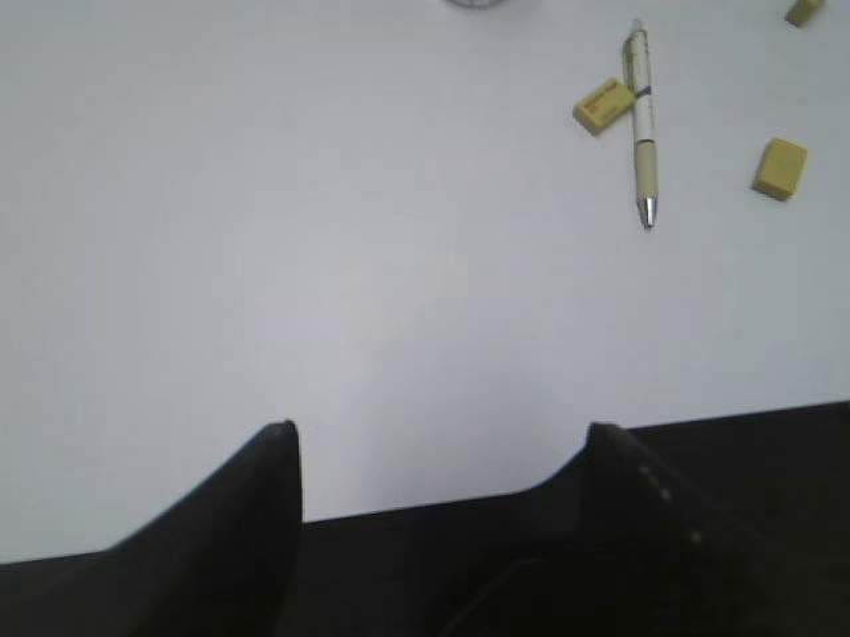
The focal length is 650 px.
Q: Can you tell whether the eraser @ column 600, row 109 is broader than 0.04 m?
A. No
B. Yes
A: A
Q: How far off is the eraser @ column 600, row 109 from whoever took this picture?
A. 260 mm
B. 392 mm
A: B
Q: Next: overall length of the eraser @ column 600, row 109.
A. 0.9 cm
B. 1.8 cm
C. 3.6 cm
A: C
